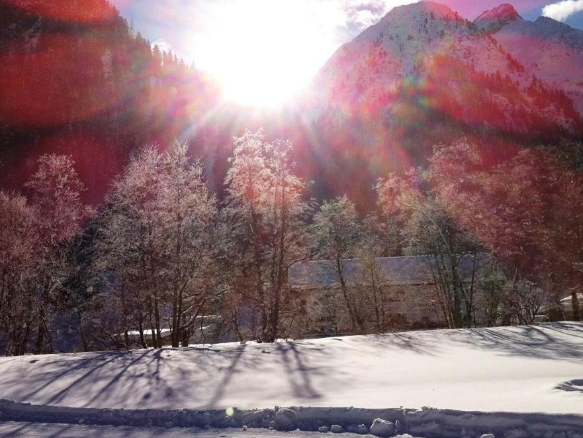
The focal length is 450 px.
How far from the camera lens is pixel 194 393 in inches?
345

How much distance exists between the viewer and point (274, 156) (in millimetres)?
20665

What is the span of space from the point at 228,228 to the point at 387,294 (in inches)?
840

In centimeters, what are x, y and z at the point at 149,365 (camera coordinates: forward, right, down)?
(1159, -376, 388)

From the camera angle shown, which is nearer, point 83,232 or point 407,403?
point 407,403

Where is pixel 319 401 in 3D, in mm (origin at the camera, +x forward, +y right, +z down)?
(7512, 446, 3040)

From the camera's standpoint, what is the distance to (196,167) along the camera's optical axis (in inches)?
766

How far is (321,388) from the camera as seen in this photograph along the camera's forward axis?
850 cm

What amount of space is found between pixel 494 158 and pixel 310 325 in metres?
49.0

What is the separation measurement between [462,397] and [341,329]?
106ft

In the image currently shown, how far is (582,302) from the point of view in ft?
85.7

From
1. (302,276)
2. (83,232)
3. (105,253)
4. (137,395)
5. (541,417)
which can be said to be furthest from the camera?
(302,276)

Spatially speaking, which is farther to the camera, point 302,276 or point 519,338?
point 302,276

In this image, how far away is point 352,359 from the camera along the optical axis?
452 inches

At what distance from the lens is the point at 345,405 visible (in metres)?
7.13

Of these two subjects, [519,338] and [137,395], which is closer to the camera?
[137,395]

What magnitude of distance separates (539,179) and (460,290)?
752 centimetres

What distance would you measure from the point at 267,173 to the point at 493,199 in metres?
12.9

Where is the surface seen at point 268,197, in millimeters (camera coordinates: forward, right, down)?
(20705, -1104, -989)

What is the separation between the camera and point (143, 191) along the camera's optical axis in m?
18.8

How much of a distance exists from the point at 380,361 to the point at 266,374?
9.35 ft

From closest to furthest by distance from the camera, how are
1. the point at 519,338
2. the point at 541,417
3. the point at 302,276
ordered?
the point at 541,417 → the point at 519,338 → the point at 302,276

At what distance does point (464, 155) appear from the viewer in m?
27.5
